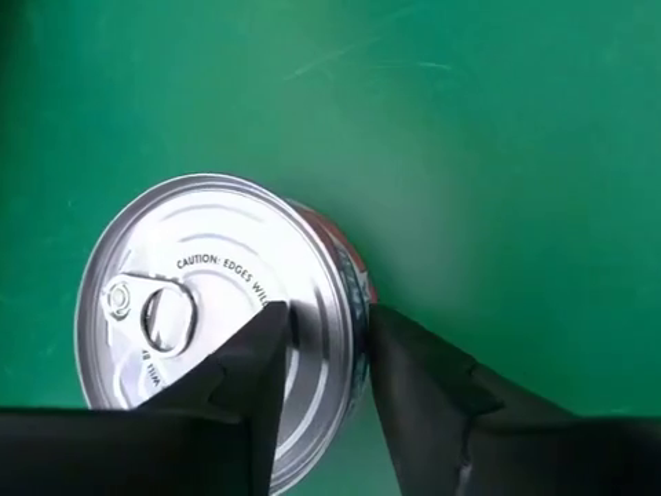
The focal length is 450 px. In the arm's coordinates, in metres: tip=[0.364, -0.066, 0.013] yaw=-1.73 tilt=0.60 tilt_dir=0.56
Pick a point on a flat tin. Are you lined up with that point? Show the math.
Flat tin: at (214, 317)
Where the gripper would land if lowered vertically: (326, 329)
Error right in the image ≈ -0.027 m
Error up in the image ≈ 0.003 m
Image right, in the arm's axes = (cos(yaw), sin(yaw)) = (cos(-1.73), sin(-1.73)) = (-0.159, -0.987)
Image up, in the arm's axes = (-sin(yaw), cos(yaw)) = (0.987, -0.159)
Move = error right × image right + error up × image up = -0.027 × (-0.159, -0.987) + 0.003 × (0.987, -0.159) = (0.007, 0.026) m
New position = tip + move = (0.364, -0.066) + (0.007, 0.026) = (0.371, -0.040) m
Distance to move = √(0.007² + 0.026²) = 0.027 m
Lined up (within 0.02 m)? 0.027 ≥ 0.02, so no
